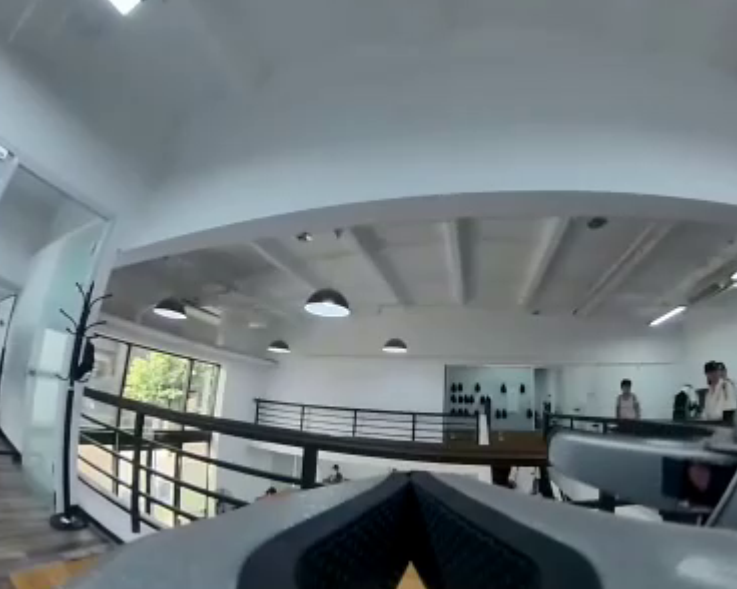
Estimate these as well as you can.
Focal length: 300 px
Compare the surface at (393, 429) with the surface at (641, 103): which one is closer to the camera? Closer: the surface at (641, 103)
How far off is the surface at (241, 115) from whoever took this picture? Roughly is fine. Looks like 2.6 m.
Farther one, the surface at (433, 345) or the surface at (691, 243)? The surface at (433, 345) is further.
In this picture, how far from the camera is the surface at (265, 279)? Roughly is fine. It's roughly 6.5 m from the lens.
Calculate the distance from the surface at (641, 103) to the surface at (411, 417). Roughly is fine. Close to 7.7 m.
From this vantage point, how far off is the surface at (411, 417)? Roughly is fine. The depth is 7.5 m.
